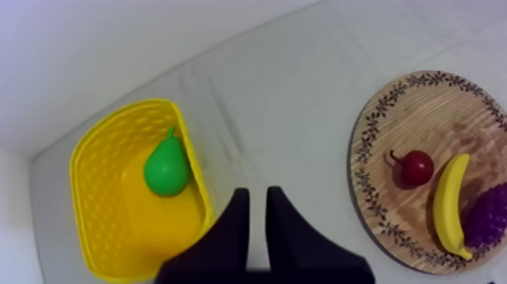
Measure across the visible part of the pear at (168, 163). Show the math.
Physical size ≈ 6.6 cm
Opposite edges: (152, 152), (190, 179)
Size in the image = sqrt((190 - 152)^2 + (179 - 152)^2) = 47 px
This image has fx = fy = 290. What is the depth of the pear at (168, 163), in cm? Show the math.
Distance = focal length * physical size / size in the image = 290 * 6.6 / 47 = 40.7 cm
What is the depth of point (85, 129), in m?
0.535
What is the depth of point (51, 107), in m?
0.476
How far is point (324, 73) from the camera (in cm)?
47.4
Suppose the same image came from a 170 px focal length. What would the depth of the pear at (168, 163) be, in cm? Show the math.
Distance = focal length * physical size / size in the image = 170 * 6.6 / 47 = 23.9 cm
